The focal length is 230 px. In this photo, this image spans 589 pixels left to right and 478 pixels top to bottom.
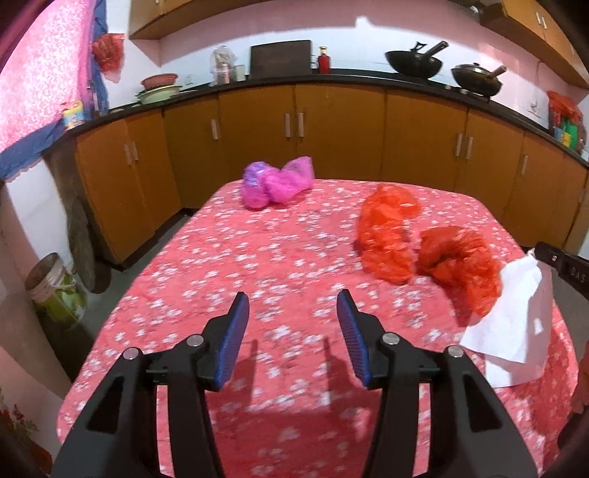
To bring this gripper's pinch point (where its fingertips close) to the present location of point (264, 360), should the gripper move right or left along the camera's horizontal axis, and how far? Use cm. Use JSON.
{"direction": "left", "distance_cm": 2.2}

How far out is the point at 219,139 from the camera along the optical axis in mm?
1015

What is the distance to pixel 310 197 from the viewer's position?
376 mm

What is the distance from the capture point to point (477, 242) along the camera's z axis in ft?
0.528

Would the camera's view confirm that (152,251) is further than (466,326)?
Yes

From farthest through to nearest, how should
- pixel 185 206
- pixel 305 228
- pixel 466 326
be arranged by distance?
1. pixel 185 206
2. pixel 305 228
3. pixel 466 326

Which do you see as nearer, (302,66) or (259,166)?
(259,166)

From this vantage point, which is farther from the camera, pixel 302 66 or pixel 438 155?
pixel 302 66

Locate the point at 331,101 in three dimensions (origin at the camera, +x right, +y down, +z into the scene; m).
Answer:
(0.154, -0.567, 0.805)

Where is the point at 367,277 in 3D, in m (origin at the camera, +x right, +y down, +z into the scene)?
(0.075, 0.040, 0.222)

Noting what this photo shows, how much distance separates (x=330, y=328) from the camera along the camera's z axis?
6.89 inches

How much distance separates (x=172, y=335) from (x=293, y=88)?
968 mm

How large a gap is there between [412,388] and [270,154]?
1063mm

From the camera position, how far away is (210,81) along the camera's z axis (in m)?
1.331

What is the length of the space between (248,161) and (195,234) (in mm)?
844

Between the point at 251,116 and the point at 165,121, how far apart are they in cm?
55.3

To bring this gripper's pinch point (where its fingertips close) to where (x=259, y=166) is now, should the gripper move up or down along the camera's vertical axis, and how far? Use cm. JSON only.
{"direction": "up", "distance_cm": 14.5}

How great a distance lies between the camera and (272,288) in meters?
0.215

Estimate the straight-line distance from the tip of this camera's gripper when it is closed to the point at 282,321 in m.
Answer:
0.065

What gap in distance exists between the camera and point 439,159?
81.0 centimetres

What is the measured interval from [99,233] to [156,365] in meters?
1.142

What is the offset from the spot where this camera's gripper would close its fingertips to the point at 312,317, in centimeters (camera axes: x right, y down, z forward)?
(1.6, 3.2, 5.6)

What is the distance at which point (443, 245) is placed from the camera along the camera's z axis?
0.188 m

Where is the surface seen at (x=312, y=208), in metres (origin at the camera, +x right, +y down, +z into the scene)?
(0.028, -0.046, 0.344)

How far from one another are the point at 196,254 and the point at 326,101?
843 millimetres

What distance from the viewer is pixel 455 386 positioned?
46 millimetres

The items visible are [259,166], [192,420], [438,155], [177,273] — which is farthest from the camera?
[438,155]
